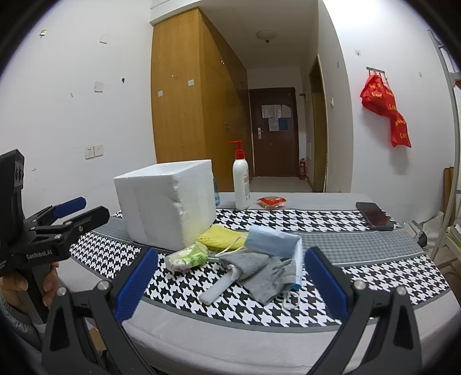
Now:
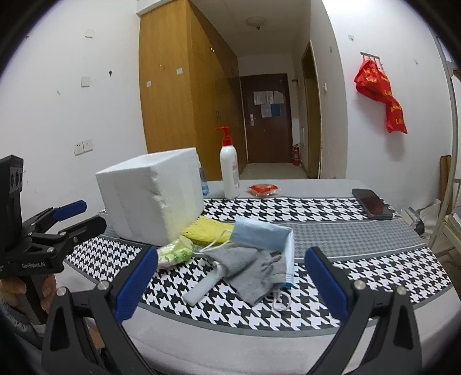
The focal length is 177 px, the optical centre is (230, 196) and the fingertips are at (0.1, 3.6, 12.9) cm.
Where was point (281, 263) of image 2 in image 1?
[292, 265]
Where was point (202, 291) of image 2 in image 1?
[217, 292]
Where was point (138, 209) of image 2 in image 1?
[156, 215]
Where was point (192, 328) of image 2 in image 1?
[207, 325]
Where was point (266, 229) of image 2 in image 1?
[278, 237]
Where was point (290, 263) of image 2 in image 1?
[299, 267]
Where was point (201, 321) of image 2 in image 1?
[216, 319]
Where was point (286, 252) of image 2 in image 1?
[296, 257]
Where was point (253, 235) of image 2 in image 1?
[265, 241]
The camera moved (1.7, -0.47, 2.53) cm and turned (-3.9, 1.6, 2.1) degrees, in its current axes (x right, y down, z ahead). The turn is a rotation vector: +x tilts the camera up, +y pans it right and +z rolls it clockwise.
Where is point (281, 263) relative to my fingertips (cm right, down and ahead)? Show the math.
Same point in image 1: (292, 265)
Lens distortion: too large to triangulate
Depth: about 19.0 cm
Right of the camera: about 5.9 cm
Down from the camera: about 7.8 cm
Offset = (right, down, depth) - fingertips = (5.9, 7.8, 19.0) - (0.1, 3.6, 12.9) = (5.8, 4.2, 6.1) cm
Would closing now pinch that exact spot? no
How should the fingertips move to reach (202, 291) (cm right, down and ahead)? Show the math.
Same point in image 1: (217, 292)
Lens distortion: too large to triangulate
Depth: about 20.3 cm
Right of the camera: about -3.7 cm
Down from the camera: about 12.3 cm
Offset = (right, down, depth) - fingertips = (-3.7, 12.3, 20.3) - (0.1, 3.6, 12.9) = (-3.8, 8.7, 7.4) cm
Would closing now pinch that exact spot? no
